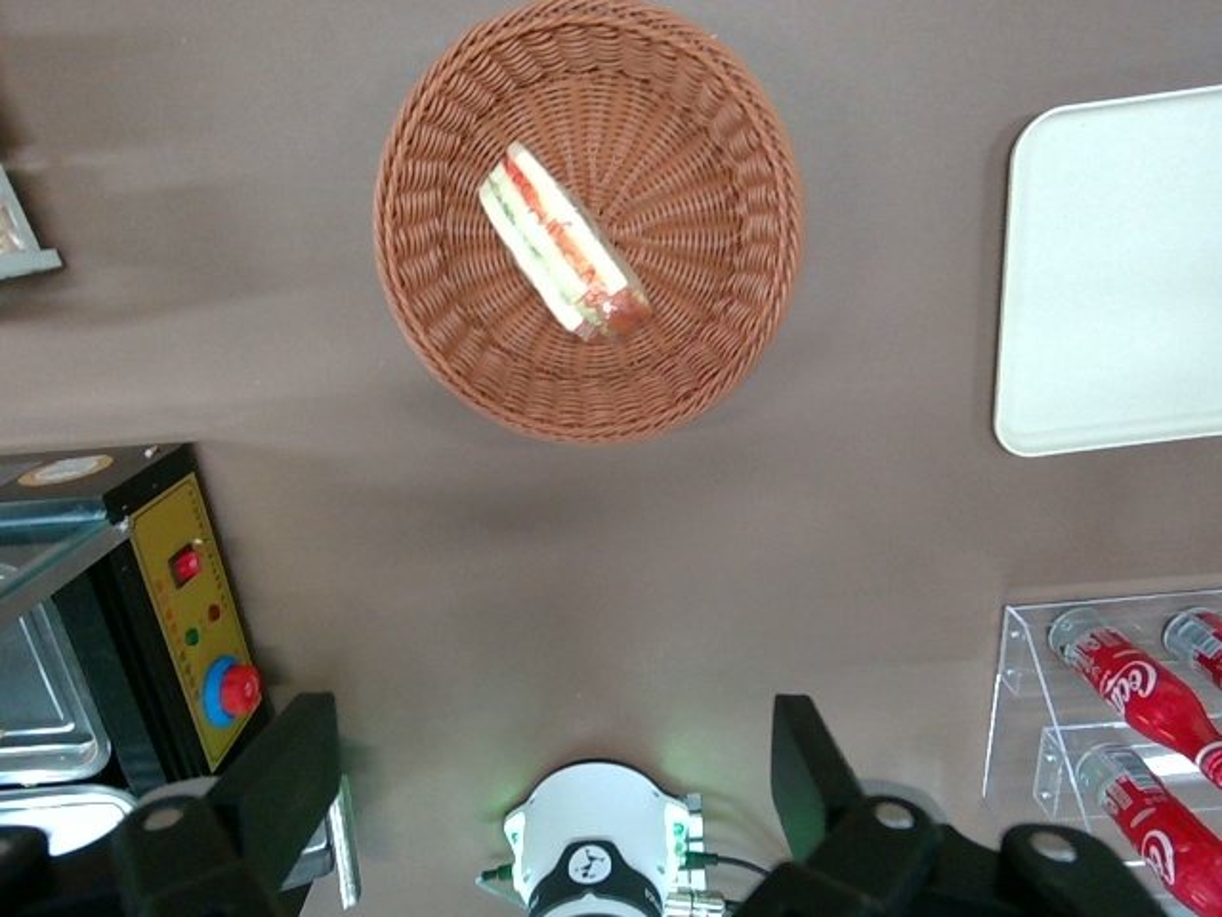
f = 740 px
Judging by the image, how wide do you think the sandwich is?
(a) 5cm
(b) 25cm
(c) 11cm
a
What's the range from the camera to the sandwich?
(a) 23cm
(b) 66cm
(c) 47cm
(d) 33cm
c
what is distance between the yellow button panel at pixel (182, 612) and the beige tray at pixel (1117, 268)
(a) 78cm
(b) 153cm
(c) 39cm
a
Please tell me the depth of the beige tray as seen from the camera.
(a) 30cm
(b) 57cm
b
